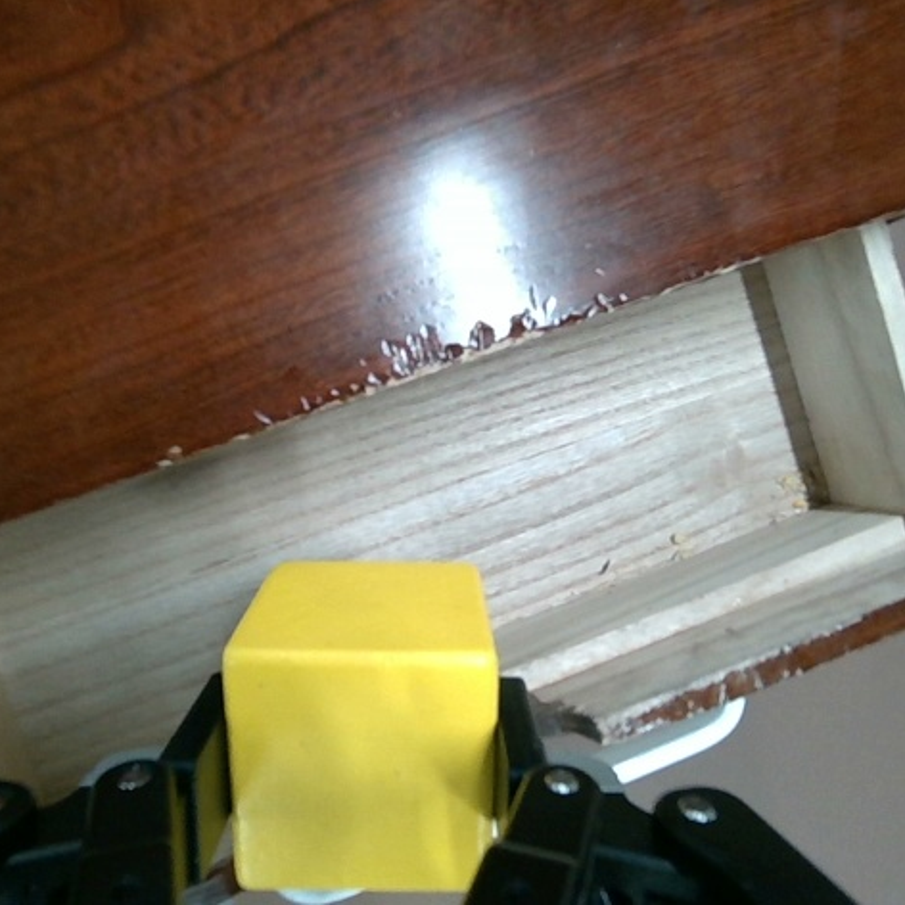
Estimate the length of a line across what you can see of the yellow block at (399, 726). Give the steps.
Actual span ≈ 4.9 cm
Opposite edges: (227, 726), (497, 726)
Span in pixels = 497 − 227 = 270 px
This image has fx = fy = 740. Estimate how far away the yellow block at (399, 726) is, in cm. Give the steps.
Depth = focal length × actual span / span in pixels = 740 × 4.9 / 270 = 13.4 cm
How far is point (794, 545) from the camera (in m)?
0.26
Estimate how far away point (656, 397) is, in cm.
27.5
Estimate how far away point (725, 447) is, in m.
0.28
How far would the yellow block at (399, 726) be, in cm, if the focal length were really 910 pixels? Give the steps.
Depth = focal length × actual span / span in pixels = 910 × 4.9 / 270 = 16.5 cm
